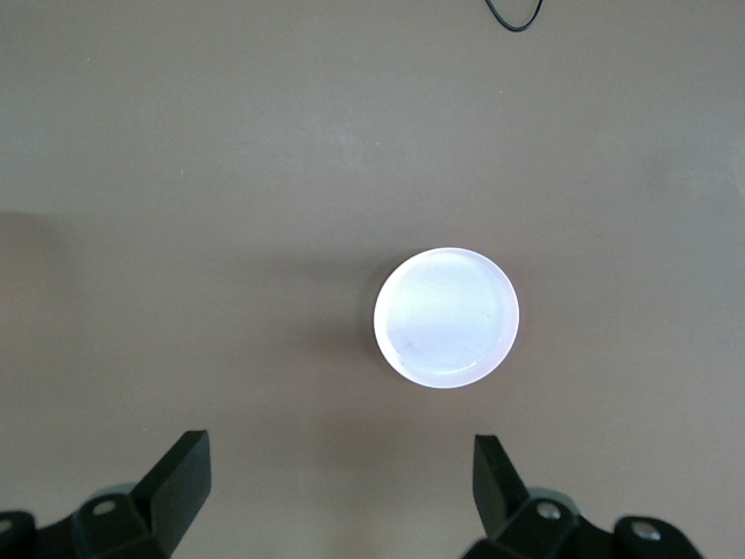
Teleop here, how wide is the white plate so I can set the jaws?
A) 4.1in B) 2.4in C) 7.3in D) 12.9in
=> C
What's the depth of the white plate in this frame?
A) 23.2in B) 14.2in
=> A
